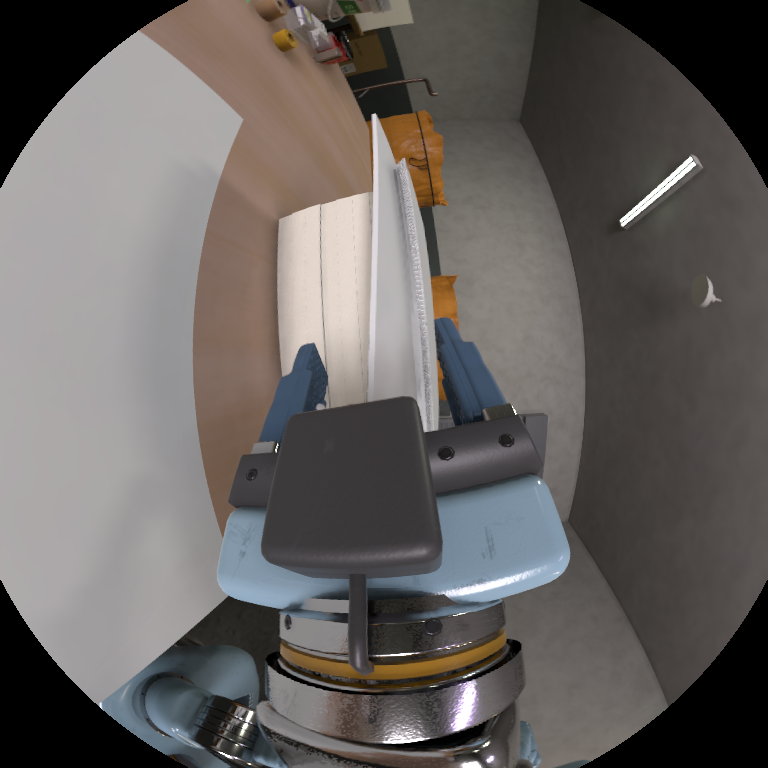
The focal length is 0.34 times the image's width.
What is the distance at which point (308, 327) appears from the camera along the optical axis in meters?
0.29

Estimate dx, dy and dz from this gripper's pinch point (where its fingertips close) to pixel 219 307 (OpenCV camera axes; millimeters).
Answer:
(-152, -51, 48)

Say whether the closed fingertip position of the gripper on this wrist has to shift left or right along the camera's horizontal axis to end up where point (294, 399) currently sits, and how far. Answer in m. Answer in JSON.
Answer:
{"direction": "left", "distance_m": 0.037}

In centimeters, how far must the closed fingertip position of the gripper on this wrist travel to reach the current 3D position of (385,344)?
3.7

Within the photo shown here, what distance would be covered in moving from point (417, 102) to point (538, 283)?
12.334 ft

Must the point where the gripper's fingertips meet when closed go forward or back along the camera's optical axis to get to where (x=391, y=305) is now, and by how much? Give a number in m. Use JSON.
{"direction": "forward", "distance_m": 0.047}

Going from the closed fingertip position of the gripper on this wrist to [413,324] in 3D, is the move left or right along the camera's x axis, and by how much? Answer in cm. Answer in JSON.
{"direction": "right", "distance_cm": 3.5}

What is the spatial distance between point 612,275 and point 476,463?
3325 millimetres

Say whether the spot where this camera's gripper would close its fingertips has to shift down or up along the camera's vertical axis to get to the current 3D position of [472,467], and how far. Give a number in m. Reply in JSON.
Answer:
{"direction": "down", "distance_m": 0.043}

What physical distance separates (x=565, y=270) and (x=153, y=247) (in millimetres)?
4099

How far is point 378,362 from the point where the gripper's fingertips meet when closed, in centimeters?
2.6

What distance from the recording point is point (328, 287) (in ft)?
0.92

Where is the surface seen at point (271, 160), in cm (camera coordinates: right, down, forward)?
(-15.7, -31.2, 24.2)

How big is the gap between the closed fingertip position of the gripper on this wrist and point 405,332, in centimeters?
9.2

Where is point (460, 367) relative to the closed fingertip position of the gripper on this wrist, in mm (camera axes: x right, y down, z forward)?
(37, 14, -48)

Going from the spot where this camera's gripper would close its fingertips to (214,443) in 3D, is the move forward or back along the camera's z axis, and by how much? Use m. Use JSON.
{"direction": "forward", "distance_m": 0.038}

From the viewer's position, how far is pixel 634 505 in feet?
5.04

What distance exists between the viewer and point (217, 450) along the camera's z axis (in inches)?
7.78

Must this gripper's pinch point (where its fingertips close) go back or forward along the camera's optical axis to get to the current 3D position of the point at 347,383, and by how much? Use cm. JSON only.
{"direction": "forward", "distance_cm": 13.2}

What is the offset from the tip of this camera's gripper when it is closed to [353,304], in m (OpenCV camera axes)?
(-0.030, -0.066, 0.119)
